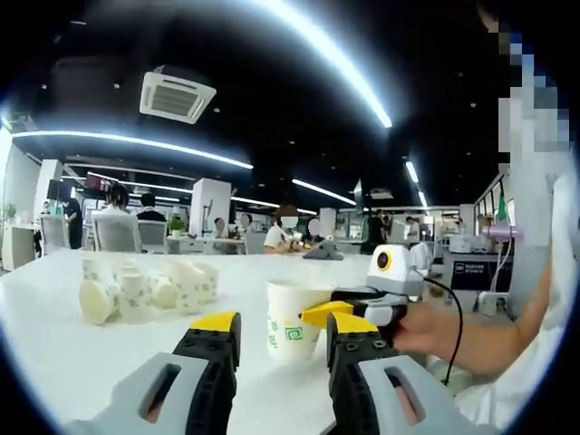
Operator: What distance is the surface at <137, 265> from the camera at?
Robot: 31 cm
Operator: how far away is the surface at <160, 236> from the camera in this shot
Robot: 184 cm
Operator: The surface at <194, 166> or the surface at <368, 328>, which one's closer?
Robot: the surface at <368, 328>
Operator: Is the surface at <263, 198> at less than 300 cm from the camera?
Robot: no
Operator: Is the surface at <194, 314> set back farther from the camera than the surface at <179, 158>?
Robot: no
Operator: How far is the surface at <263, 198> away from the surface at <137, 265>?
Robot: 502 cm
